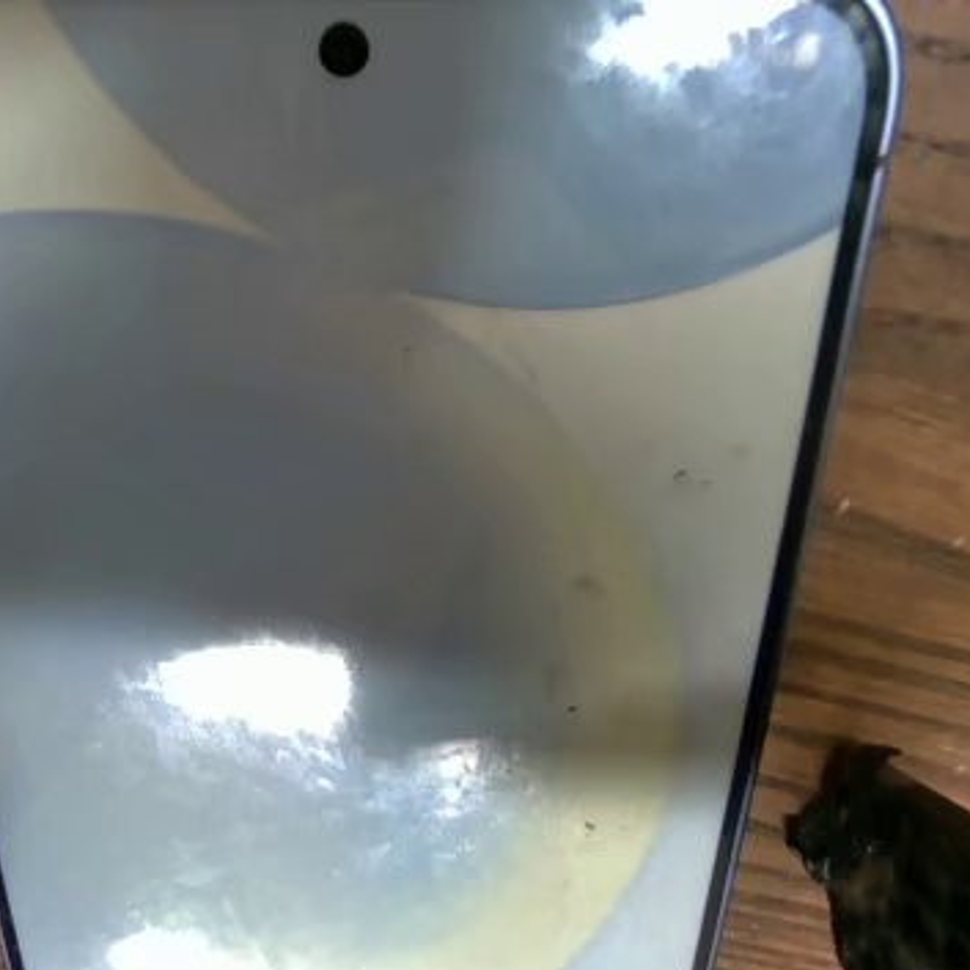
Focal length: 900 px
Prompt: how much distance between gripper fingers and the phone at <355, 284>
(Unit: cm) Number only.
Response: 5.6

